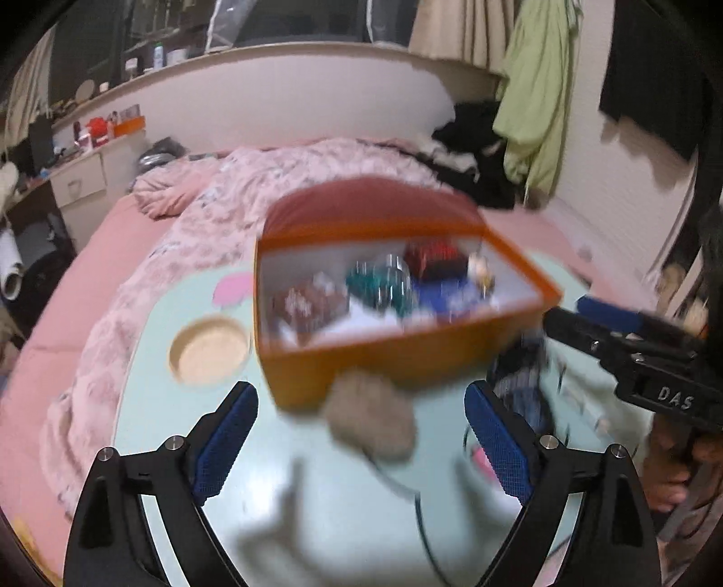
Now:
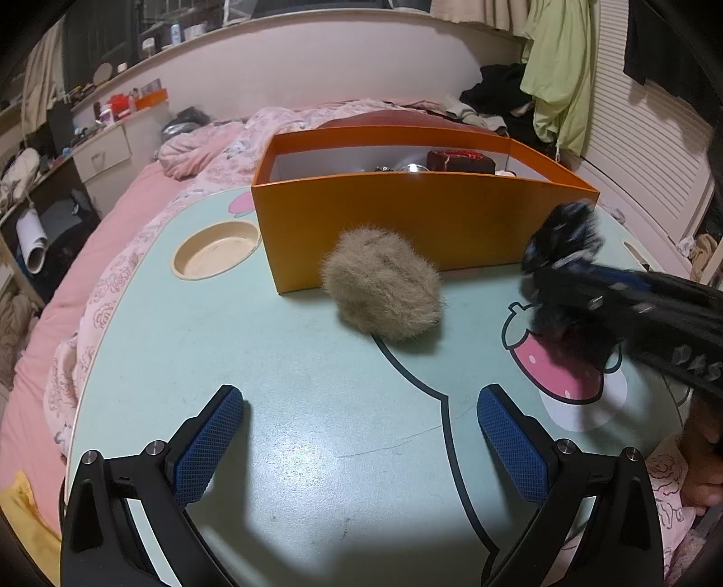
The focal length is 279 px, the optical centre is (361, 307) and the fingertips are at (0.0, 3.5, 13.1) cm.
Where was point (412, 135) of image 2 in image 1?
[391, 230]
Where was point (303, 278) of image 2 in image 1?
[298, 402]
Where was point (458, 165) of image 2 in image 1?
[434, 268]
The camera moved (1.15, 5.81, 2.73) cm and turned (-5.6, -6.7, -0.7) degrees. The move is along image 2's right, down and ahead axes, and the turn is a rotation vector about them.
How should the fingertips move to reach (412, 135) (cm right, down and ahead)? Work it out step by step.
In image 1: (391, 230)
Lens distortion: too large to triangulate
Estimated depth ≈ 21.1 cm
Right of the camera ≈ 4.5 cm
Down from the camera ≈ -15.3 cm
Offset = (right, down, depth) − fingertips = (4.5, -15.3, 21.1) − (0.0, 3.5, 13.1) = (4.5, -18.8, 8.0) cm
Is that point where the fingertips would close? no
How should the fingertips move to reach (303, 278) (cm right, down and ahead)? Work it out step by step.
In image 1: (298, 402)
Lens distortion: small
With the camera's turn undone = (298, 402) rotated by (5.6, 6.7, 0.7) degrees = (332, 370)
Shift in y = 370 − 278 = 92 px
Pixels from centre = 370 − 307 = 63 px
Depth = (focal length × move down − pixels from centre × move ahead) / shift = (279 × 5.81 − 63 × 2.73) / 92 = (1620.99 − 171.99) / 92 = 1449 / 92 = 15.8 cm
Right of the camera = (x − centre x) × depth / focal length = (303 − 361) × 15.8 / 279 = -3.3 cm
Down from the camera = (y − centre y) × depth / focal length = (278 − 307) × 15.8 / 279 = -1.6 cm
Offset = (right, down, depth) − fingertips = (-3.3, -1.6, 15.8) − (0.0, 3.5, 13.1) = (-3.3, -5.1, 2.7) cm
Is that point where the fingertips would close? no
